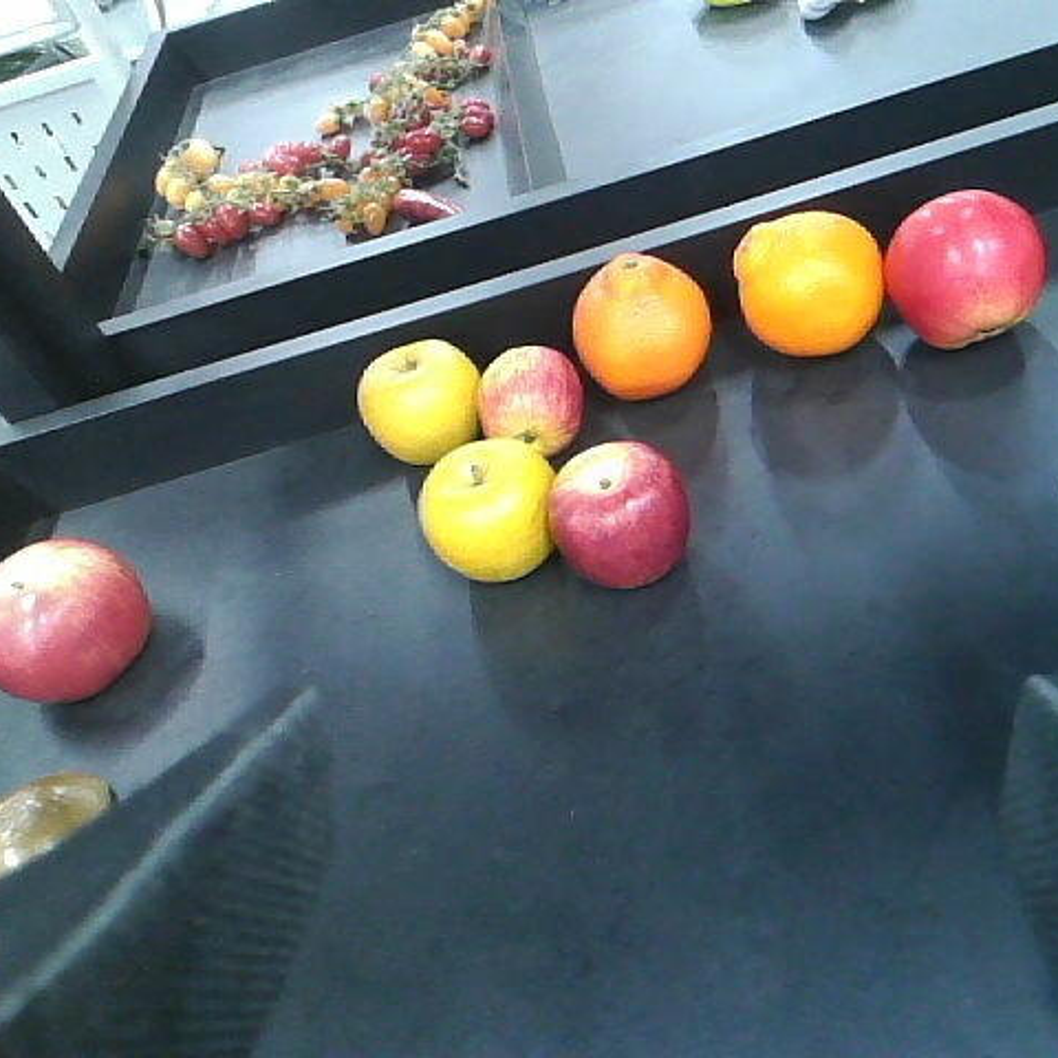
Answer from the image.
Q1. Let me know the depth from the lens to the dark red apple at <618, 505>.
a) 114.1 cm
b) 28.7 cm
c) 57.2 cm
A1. c

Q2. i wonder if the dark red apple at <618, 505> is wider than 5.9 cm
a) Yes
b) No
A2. a

